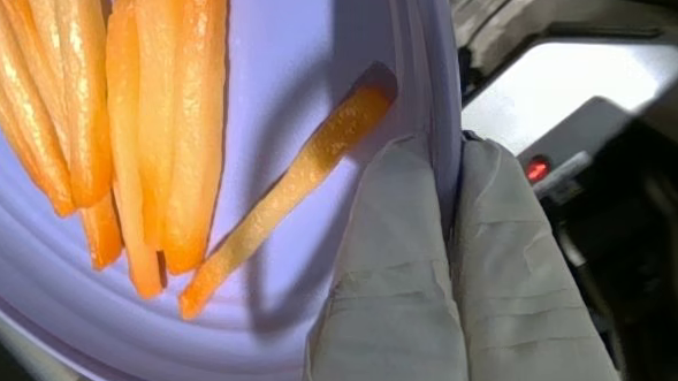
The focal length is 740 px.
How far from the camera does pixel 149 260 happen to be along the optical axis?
18.7 centimetres

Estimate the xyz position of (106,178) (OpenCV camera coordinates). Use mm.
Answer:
(-56, -3, 182)

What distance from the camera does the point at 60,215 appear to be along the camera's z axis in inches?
7.57

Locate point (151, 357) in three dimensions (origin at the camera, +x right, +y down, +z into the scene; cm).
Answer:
(-4.9, 4.4, 19.5)

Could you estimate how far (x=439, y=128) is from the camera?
11.3 centimetres

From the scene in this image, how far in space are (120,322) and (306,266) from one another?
2.62 inches

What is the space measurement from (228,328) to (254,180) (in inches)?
1.71

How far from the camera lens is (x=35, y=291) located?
0.208m

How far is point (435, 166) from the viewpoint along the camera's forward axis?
112mm

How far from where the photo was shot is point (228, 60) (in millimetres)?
155

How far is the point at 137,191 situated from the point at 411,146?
87mm

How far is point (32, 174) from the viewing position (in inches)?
7.41

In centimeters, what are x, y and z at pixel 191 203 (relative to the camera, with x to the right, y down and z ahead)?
(-3.3, 0.3, 16.8)

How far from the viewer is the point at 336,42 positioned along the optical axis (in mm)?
136

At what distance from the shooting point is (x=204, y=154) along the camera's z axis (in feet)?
0.528
